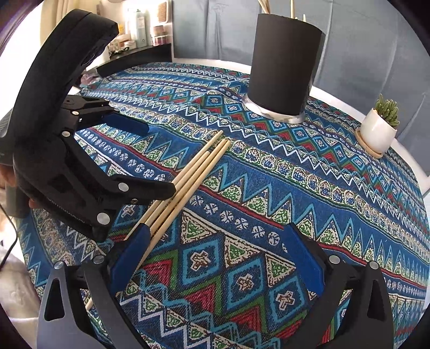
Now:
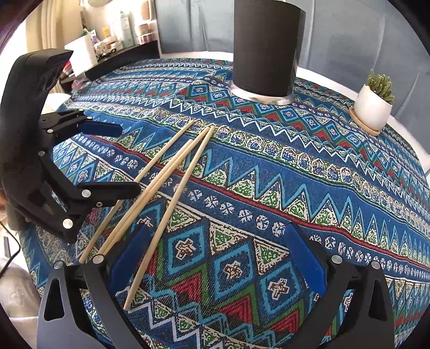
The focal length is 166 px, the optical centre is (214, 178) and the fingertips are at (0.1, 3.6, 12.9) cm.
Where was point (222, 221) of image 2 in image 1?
[236, 236]
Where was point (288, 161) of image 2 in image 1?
[298, 181]
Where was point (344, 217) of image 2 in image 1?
[345, 237]
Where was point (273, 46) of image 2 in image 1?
[292, 66]
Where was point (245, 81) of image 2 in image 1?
[261, 97]
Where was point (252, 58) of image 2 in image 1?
[269, 75]
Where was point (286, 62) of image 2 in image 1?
[302, 81]
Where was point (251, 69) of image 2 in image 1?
[268, 86]
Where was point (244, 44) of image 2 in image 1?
[263, 60]
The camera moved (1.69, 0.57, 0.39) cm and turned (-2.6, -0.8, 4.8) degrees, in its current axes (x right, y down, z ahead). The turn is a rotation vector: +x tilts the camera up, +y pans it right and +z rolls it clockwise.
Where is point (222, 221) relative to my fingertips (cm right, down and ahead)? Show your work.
In image 1: (236, 236)
Lens distortion: too large to triangulate
Estimated depth ≈ 12.1 cm
Right of the camera = (x - centre x) * depth / focal length = (222 - 214) * 12.1 / 166 = 0.6 cm
Down from the camera = (y - centre y) * depth / focal length = (221 - 178) * 12.1 / 166 = 3.1 cm
From the fingertips = (right, down, depth) - fingertips = (0.6, 3.1, 12.1) - (0.1, 3.6, 12.9) = (0.5, -0.5, -0.8) cm
Would closing now pinch that exact spot? yes
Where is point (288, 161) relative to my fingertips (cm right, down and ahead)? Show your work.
In image 1: (298, 181)
Lens distortion: too large to triangulate
Estimated depth ≈ 15.4 cm
Right of the camera ≈ 7.4 cm
Down from the camera ≈ -1.7 cm
From the fingertips = (right, down, depth) - fingertips = (7.4, -1.7, 15.4) - (0.1, 3.6, 12.9) = (7.3, -5.3, 2.5) cm
Would closing now pinch that exact spot? no
